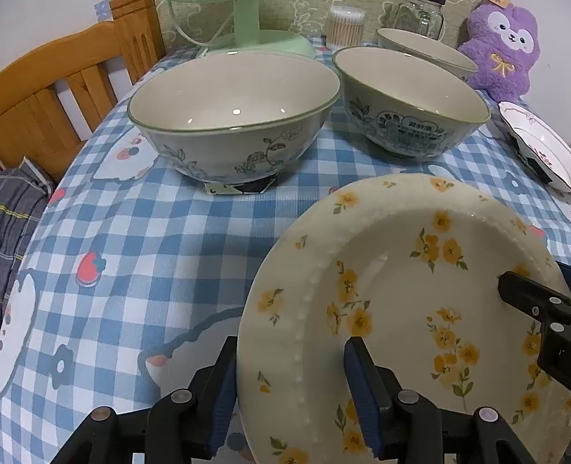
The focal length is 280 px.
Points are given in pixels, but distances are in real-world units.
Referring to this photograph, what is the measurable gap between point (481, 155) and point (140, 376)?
0.341 m

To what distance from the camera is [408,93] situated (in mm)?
219

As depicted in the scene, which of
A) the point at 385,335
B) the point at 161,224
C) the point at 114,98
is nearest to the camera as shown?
the point at 385,335

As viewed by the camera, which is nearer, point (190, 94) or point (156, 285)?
point (156, 285)

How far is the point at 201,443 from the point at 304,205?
0.151 m

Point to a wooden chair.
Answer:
(39,93)

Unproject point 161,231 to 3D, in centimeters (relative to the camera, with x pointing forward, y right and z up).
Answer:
(17.2, -8.1, 0.2)

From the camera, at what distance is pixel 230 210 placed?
0.597 feet

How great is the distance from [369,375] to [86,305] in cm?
16.8

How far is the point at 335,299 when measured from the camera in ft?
0.406

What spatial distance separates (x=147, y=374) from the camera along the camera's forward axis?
12.2cm

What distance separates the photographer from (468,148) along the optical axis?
23.7 cm

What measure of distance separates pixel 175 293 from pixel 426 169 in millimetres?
210

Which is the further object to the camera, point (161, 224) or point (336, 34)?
point (336, 34)

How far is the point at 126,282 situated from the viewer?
151mm

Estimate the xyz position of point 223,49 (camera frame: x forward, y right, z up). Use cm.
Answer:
(32.3, -8.6, 25.7)

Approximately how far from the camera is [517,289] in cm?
11.6

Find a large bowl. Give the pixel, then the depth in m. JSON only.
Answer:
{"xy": [235, 103], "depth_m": 0.194}

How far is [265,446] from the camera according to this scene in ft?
0.254
